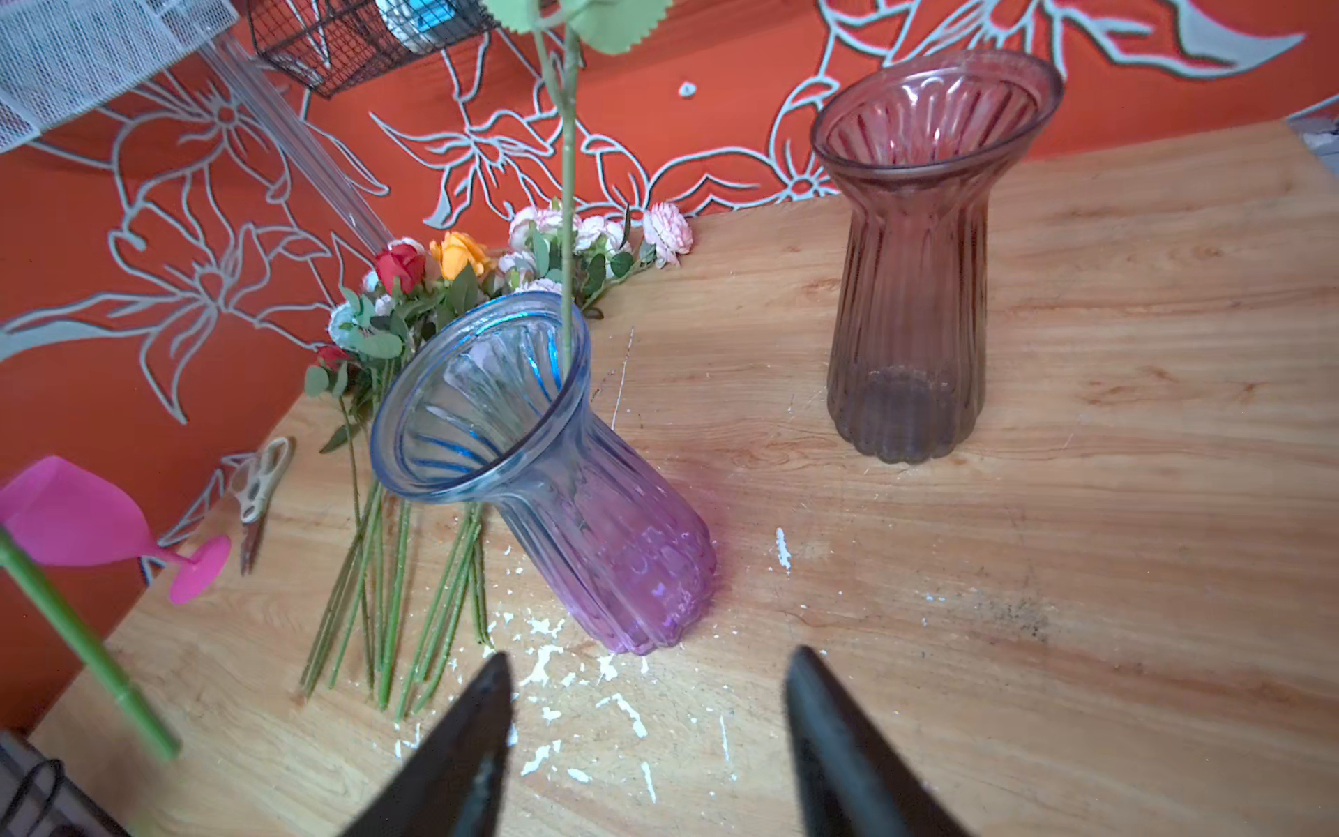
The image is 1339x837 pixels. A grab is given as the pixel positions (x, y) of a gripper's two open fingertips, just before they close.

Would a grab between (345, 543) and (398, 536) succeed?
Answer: Yes

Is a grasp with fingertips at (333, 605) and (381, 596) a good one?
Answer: Yes

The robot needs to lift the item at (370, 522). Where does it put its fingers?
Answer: [[327, 581], [395, 566]]

